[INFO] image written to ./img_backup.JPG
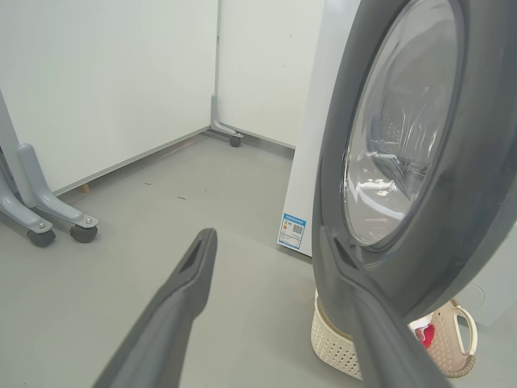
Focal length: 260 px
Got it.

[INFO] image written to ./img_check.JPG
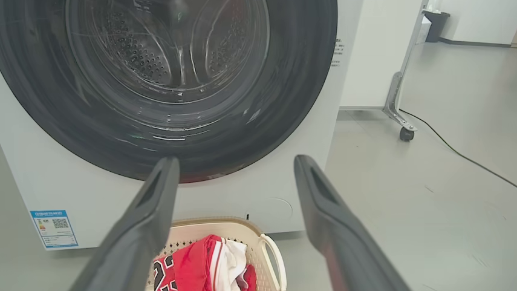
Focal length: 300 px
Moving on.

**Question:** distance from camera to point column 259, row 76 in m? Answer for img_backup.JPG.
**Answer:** 1.110

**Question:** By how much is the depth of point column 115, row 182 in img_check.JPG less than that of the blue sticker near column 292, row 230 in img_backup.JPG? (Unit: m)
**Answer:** 0.201

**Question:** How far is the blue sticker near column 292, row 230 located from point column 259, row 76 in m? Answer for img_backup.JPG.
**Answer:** 0.718

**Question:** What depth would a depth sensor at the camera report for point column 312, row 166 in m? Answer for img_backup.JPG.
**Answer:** 0.581

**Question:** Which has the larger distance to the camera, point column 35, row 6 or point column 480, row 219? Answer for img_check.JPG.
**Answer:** point column 480, row 219

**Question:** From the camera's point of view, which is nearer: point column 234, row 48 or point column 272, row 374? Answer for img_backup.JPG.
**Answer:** point column 272, row 374

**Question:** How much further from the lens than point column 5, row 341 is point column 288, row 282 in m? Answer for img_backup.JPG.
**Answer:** 0.254

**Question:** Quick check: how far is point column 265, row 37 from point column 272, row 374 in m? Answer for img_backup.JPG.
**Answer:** 1.087

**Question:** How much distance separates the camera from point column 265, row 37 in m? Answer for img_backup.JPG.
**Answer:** 1.023

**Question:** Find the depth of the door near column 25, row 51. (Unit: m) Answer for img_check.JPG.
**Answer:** 0.332

